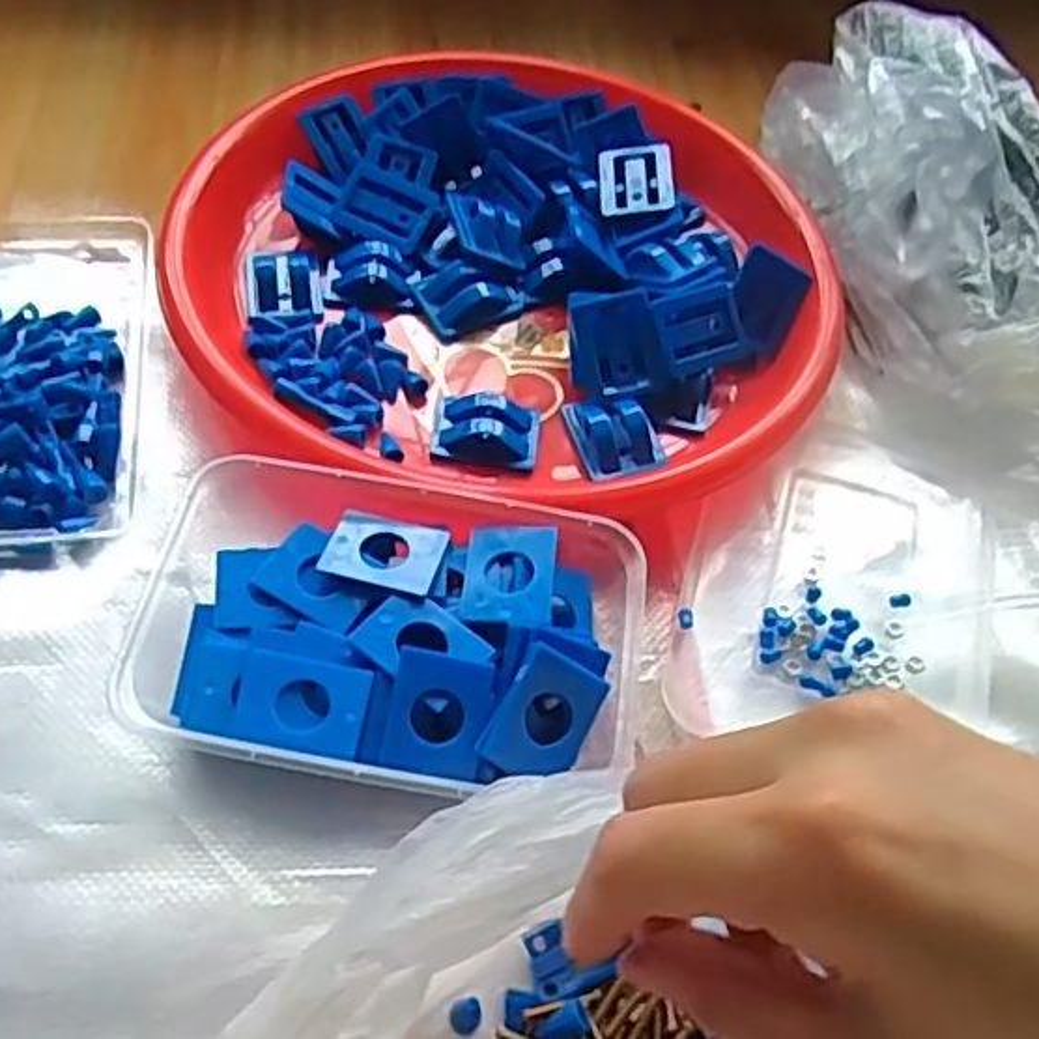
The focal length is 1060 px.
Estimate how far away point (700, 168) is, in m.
0.476
